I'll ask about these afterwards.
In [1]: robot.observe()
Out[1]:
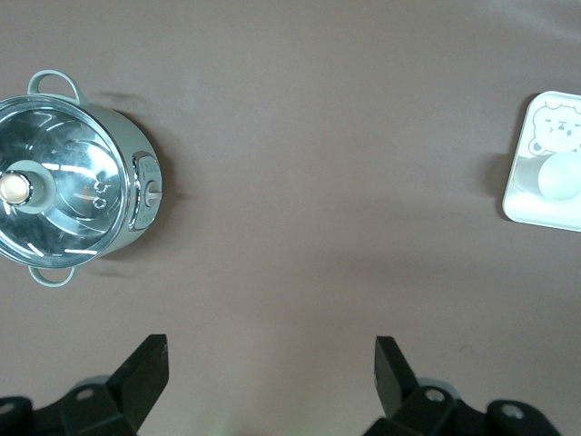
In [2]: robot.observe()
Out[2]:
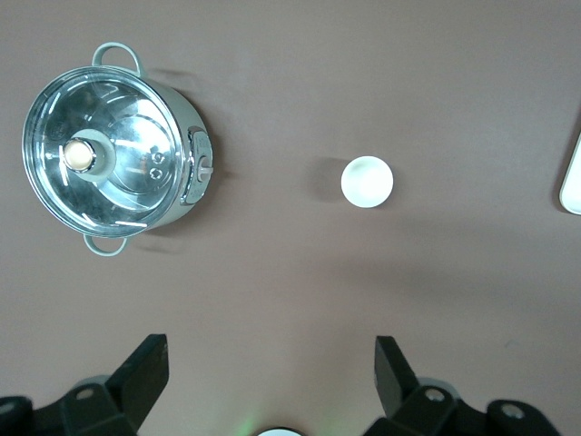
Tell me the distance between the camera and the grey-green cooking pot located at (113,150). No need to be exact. Looks like 466 millimeters.
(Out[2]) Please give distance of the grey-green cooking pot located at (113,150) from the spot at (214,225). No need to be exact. About 227 millimeters apart.
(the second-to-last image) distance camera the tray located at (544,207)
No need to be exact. I'd say 608 millimeters.
